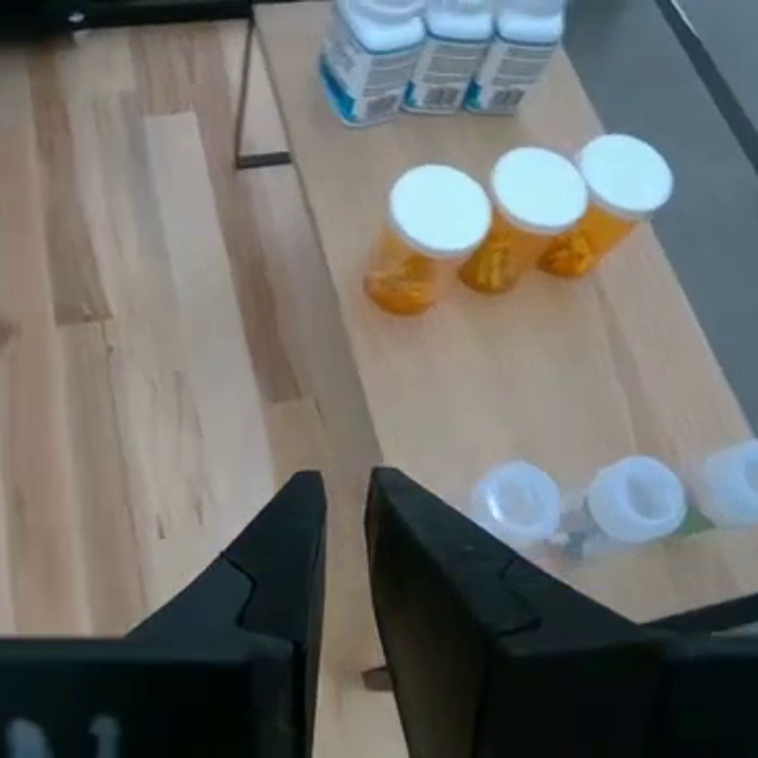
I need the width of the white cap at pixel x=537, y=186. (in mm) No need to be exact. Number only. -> 43
